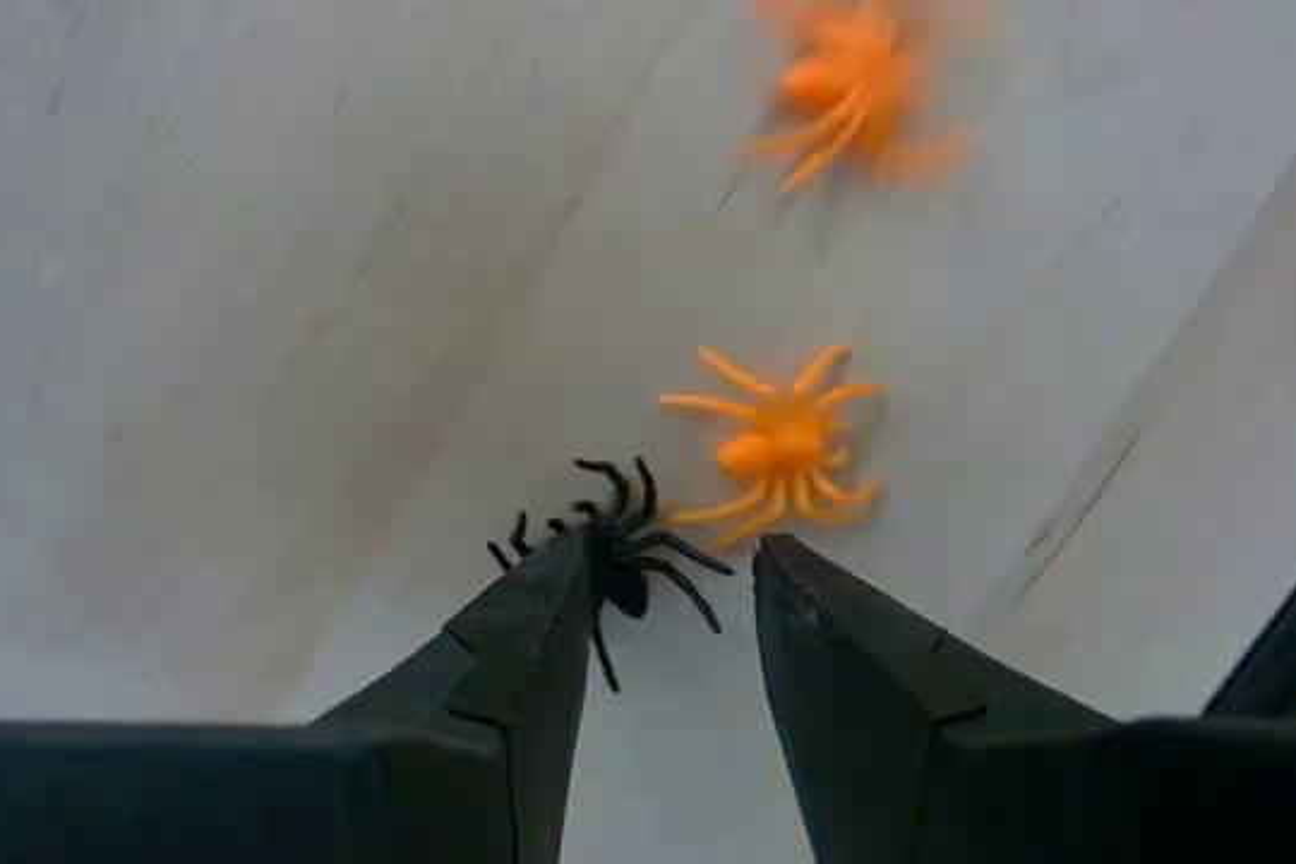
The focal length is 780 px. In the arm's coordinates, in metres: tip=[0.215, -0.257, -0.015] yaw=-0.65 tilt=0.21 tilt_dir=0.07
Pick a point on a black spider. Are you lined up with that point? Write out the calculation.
Black spider: pixel (620, 560)
Spot straight below the gripper: (679, 574)
Offset right in the image ≈ -0.009 m
Offset up in the image ≈ 0.004 m
Image right, in the arm's axes = (cos(yaw), sin(yaw)) = (cos(-0.65), sin(-0.65)) = (0.796, -0.605)
Image up, in the arm's axes = (-sin(yaw), cos(yaw)) = (0.605, 0.796)
Move = offset right × image right + offset up × image up = -0.009 × (0.796, -0.605) + 0.004 × (0.605, 0.796) = (-0.005, 0.009) m
Target = tip + move = (0.215, -0.257) + (-0.005, 0.009) = (0.210, -0.248) m
Length of the move = √((-0.005)² + 0.009²) = 0.010 m
Lined up (within 0.02 m)? 0.010 < 0.02, so yes
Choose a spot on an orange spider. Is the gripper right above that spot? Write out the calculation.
Orange spider: pixel (776, 457)
Spot straight below the gripper: (679, 574)
Offset right in the image ≈ 0.012 m
Offset up in the image ≈ 0.018 m
Image right, in the arm's axes = (cos(yaw), sin(yaw)) = (cos(-0.65), sin(-0.65)) = (0.796, -0.605)
Image up, in the arm's axes = (-sin(yaw), cos(yaw)) = (0.605, 0.796)
Move = offset right × image right + offset up × image up = 0.012 × (0.796, -0.605) + 0.018 × (0.605, 0.796) = (0.020, 0.007) m
Target = tip + move = (0.215, -0.257) + (0.020, 0.007) = (0.235, -0.250) m
Length of the move = √(0.020² + 0.007²) = 0.021 m
Lined up (within 0.02 m)? 0.021 ≥ 0.02, so no
